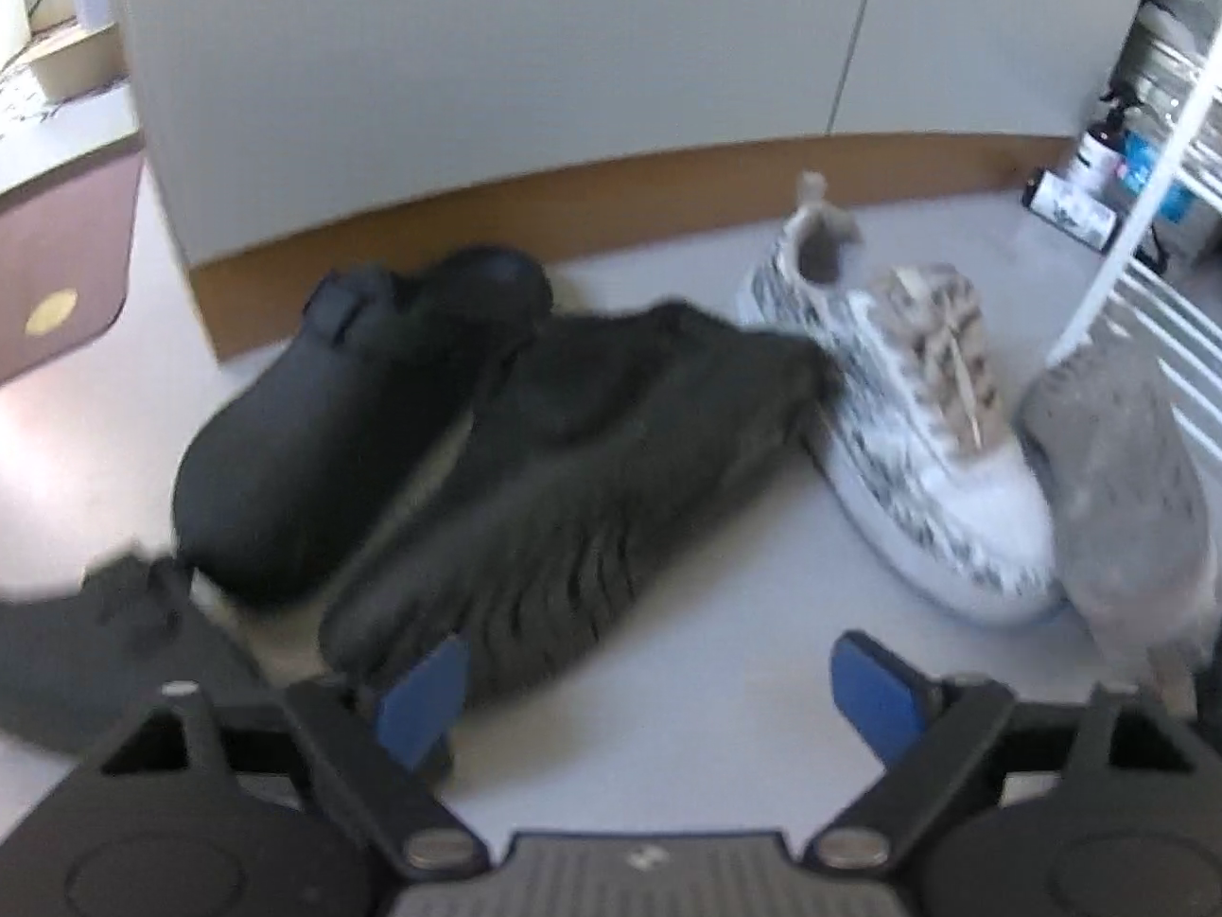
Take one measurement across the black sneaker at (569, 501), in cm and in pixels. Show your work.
True span ≈ 10.9 cm
Endpoints: (478, 413), (648, 577)
Span in the image = √((648 − 478)² + (577 − 413)²) = 236 px
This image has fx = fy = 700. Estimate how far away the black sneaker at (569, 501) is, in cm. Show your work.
Distance from the camera = focal length × true span / span in the image = 700 × 10.9 / 236 = 32.3 cm
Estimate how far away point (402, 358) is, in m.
0.349
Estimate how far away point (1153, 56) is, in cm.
64.4
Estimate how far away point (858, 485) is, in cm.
39.2
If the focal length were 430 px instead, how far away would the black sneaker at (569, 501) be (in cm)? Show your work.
Distance from the camera = focal length × true span / span in the image = 430 × 10.9 / 236 = 19.9 cm
